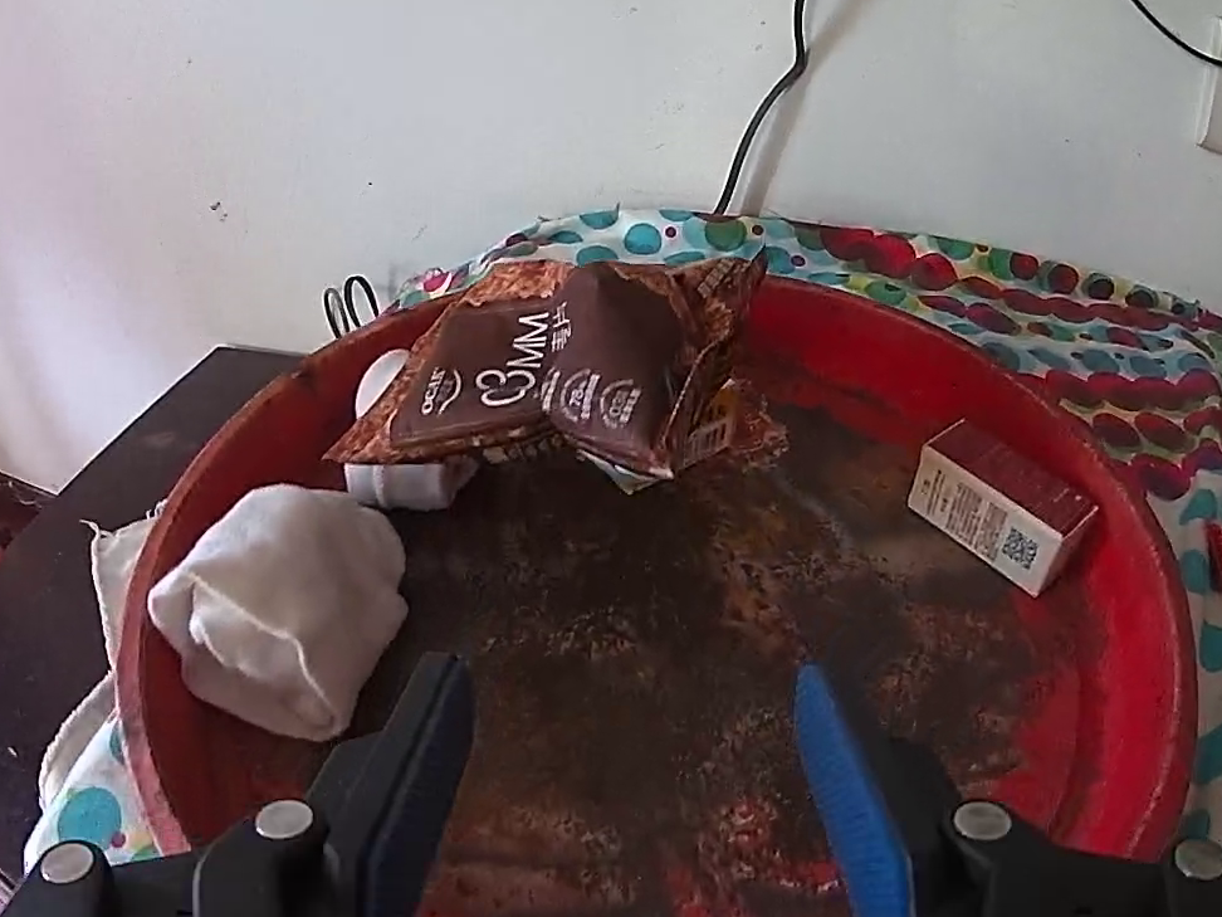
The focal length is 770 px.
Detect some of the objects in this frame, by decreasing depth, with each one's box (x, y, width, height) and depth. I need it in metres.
1. brown snack bag: [328, 258, 435, 220], 0.201 m
2. white cloth: [148, 486, 258, 254], 0.179 m

